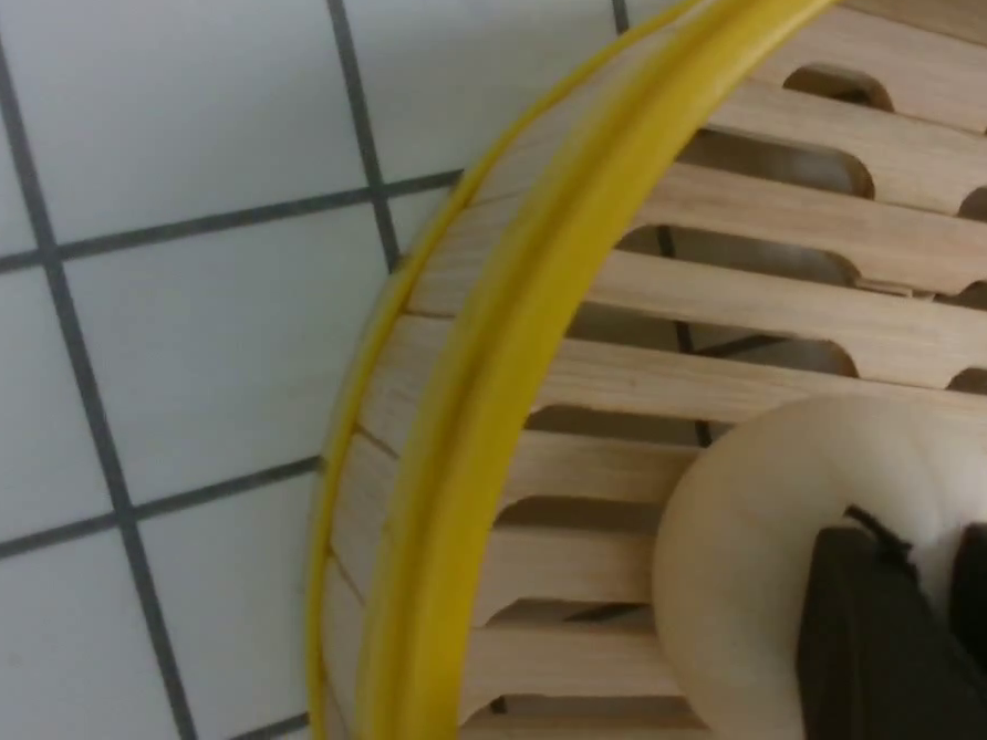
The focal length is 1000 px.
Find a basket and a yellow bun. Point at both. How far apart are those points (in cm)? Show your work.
Basket: at (854, 190), depth ~ 14.4 cm
Yellow bun: at (834, 454), depth ~ 11.2 cm
Offset in the image plane ~ 3.7 cm
Depth offset = 14.4 - 11.2 = 3.2 cm
Straight-line distance = sqrt(offset in the image plane**2 + depth offset**2) = sqrt(3.7**2 + 3.2**2) = 4.9 cm
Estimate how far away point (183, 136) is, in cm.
15.0
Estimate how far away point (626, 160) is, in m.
0.10
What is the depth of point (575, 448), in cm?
12.5
